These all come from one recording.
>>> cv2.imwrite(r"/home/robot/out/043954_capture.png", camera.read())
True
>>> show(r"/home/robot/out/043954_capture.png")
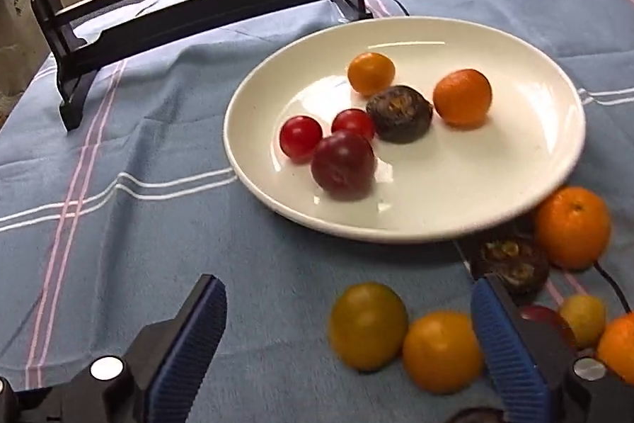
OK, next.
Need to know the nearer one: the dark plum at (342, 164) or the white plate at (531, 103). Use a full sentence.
Of the white plate at (531, 103) and the dark plum at (342, 164), the one nearer the lens is the dark plum.

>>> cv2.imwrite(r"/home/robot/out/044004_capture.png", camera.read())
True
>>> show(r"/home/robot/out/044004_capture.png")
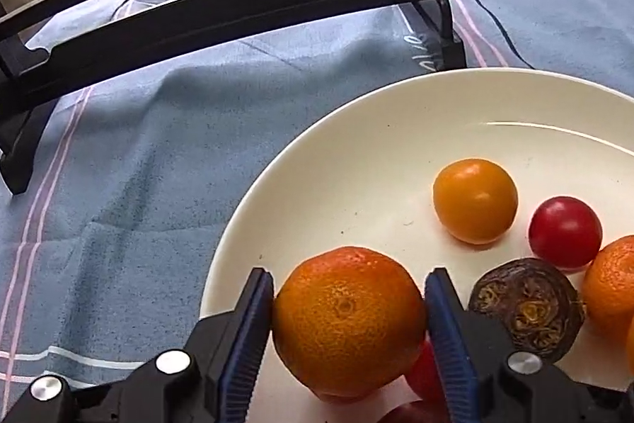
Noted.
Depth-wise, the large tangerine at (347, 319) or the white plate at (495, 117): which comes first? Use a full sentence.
Weighing the large tangerine at (347, 319) against the white plate at (495, 117) for camera distance, the nearer is the large tangerine.

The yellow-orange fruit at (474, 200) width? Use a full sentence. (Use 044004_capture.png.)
A gripper closing on the yellow-orange fruit at (474, 200) needs an opening of about 1.5 inches.

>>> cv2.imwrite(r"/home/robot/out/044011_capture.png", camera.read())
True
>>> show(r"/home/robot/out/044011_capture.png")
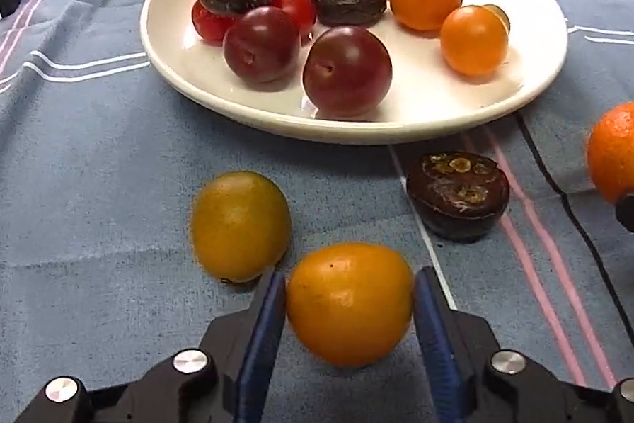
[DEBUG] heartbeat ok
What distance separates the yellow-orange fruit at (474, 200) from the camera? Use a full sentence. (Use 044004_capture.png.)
Seen from the camera, the yellow-orange fruit at (474, 200) lies at a depth of 6.7 inches.

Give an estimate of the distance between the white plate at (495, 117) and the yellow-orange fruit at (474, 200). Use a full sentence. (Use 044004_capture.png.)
The white plate at (495, 117) and the yellow-orange fruit at (474, 200) are 2.8 inches apart.

